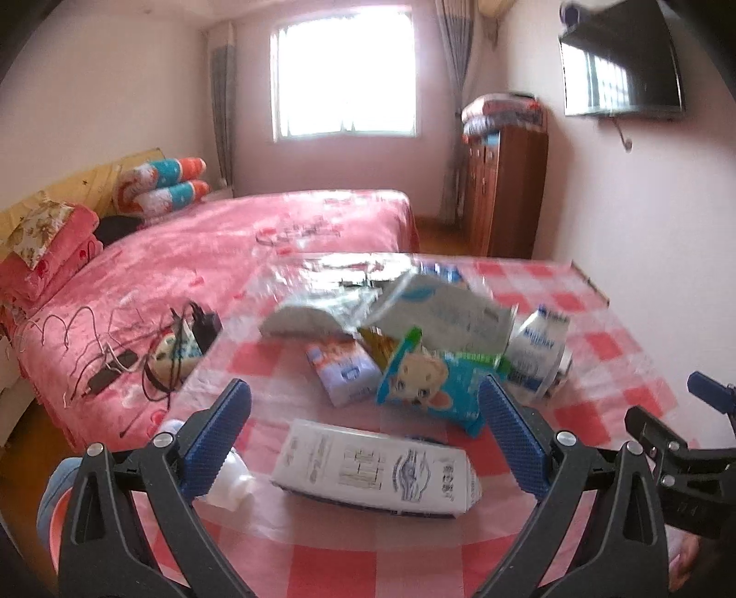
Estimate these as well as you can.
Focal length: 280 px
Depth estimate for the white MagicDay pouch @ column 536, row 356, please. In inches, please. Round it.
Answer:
9 inches
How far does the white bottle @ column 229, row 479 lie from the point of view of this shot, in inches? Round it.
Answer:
6 inches
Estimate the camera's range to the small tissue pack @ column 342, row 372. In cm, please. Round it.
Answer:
25 centimetres
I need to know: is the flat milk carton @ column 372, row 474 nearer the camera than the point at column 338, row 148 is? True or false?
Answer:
True
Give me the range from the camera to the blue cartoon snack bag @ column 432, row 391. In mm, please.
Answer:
216 millimetres
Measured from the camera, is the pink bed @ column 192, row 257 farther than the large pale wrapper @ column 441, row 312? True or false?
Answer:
True
